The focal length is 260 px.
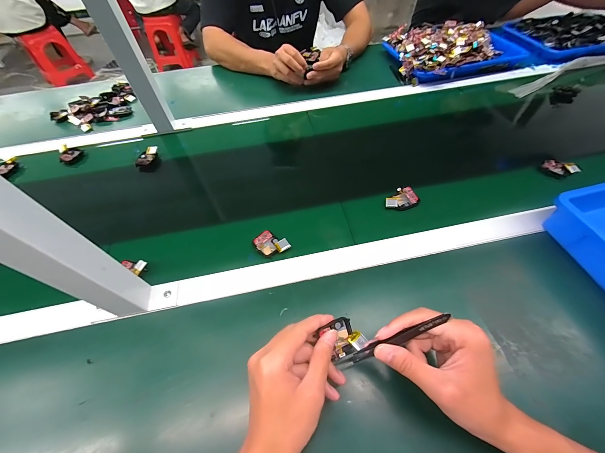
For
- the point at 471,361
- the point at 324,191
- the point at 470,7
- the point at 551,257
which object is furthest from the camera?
the point at 324,191

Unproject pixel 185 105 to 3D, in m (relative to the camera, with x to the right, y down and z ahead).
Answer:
(-0.353, -0.363, 0.771)

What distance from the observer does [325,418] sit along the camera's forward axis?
28.6 centimetres

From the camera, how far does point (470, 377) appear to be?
0.224 m

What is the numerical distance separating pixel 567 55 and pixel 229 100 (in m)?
0.956

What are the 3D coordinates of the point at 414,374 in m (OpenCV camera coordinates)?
(0.103, 0.135, 0.235)

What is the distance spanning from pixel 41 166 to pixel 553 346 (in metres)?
0.954

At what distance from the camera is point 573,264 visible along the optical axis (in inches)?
14.94

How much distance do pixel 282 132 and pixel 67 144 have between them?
67.7cm

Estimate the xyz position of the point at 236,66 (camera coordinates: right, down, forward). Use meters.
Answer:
(-0.192, -0.465, 0.747)

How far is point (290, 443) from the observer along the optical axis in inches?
8.63

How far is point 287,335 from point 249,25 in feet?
3.251

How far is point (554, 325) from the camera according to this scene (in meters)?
0.334

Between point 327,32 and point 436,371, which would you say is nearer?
point 436,371

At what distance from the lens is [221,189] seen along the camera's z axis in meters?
0.900

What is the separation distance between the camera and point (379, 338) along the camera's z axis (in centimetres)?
25.9

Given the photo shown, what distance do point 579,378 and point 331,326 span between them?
0.302 m

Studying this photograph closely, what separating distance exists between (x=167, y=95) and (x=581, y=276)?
0.981m

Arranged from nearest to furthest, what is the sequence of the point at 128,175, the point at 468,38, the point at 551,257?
1. the point at 551,257
2. the point at 128,175
3. the point at 468,38

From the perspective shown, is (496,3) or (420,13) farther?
(420,13)

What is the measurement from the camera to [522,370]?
30.8cm

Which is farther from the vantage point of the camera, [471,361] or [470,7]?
[470,7]

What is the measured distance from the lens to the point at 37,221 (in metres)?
0.226
